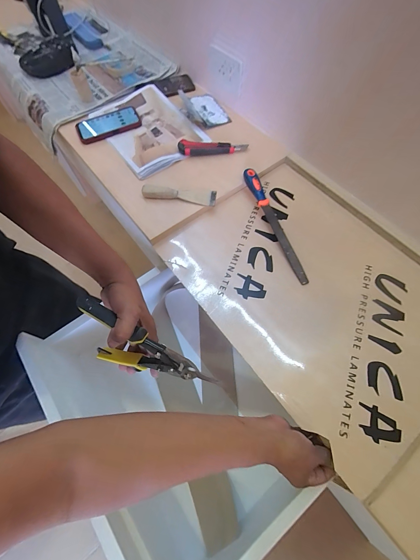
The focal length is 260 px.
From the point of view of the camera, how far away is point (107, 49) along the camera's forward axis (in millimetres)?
895

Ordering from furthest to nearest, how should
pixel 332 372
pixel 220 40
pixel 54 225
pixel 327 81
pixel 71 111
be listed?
pixel 71 111 → pixel 220 40 → pixel 327 81 → pixel 332 372 → pixel 54 225

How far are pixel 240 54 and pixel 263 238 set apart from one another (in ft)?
1.493

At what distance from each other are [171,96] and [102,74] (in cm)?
28.3

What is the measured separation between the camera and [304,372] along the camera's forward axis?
0.437 m

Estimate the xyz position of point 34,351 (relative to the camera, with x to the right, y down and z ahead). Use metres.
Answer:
(-0.345, 0.141, 0.505)

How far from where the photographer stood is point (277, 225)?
568 millimetres

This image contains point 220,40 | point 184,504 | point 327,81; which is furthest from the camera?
point 220,40

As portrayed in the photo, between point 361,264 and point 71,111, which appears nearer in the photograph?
point 361,264

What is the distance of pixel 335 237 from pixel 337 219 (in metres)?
0.046

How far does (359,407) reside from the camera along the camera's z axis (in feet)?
1.336

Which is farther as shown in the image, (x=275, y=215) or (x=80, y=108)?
(x=80, y=108)

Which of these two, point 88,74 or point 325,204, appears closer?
point 325,204

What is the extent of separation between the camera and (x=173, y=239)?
555 millimetres

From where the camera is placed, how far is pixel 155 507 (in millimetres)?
482

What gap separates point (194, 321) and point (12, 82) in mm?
953

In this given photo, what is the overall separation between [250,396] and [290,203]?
44.8 centimetres

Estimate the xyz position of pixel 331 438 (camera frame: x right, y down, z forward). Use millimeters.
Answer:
(186, 242, 389)

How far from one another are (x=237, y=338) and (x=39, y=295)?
17.04 inches

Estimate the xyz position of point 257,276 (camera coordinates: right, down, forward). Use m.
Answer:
(0.095, -0.006, 0.517)

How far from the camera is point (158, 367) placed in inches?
15.69

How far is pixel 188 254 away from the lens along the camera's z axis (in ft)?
1.780

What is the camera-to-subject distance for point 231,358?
59.3 cm
